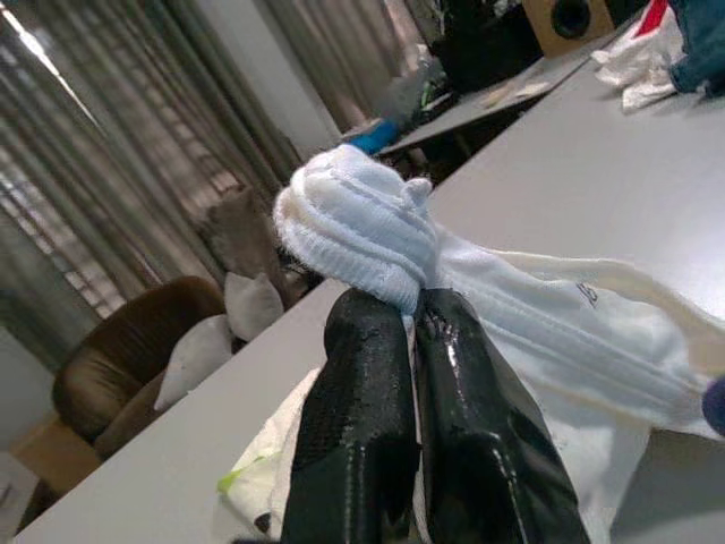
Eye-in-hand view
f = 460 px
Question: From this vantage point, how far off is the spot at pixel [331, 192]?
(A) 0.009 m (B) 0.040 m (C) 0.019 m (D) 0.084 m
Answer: D

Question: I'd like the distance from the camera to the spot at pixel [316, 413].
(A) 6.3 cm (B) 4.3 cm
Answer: A

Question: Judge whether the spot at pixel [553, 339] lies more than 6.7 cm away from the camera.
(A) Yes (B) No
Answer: A

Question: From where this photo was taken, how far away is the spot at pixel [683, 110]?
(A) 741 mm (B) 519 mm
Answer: B

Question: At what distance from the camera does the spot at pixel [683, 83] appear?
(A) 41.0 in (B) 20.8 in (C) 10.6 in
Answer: B

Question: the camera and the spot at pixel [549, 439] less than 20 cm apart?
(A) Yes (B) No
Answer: A

